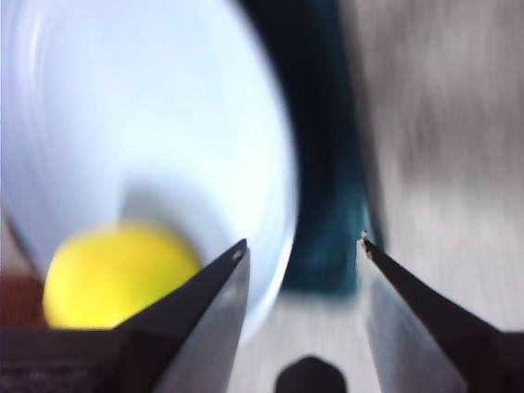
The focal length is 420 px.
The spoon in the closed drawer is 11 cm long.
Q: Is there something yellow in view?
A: Yes, at the lower left.
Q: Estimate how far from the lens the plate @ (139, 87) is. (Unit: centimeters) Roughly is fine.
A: 18 centimeters
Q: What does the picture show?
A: A blurry close-up of a gripper's dark fingers above a pale surface, with a white plate-like dish, a rounded yellow object and a dark green flat item.
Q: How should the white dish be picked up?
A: Grip it gently by the rim and keep it level.
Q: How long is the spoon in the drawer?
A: 11 cm.
